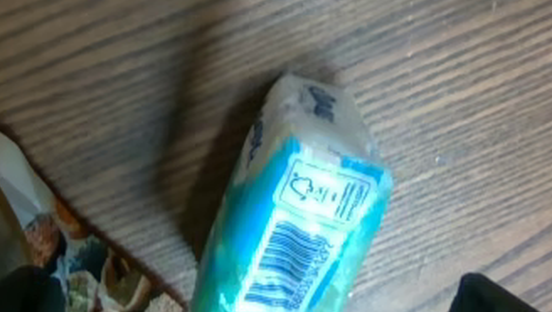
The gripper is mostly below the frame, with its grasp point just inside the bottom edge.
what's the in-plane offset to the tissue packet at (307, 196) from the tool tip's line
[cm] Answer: Right by 1.2 cm, up by 0.7 cm
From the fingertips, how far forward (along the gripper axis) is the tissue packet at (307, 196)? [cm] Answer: 2.1 cm
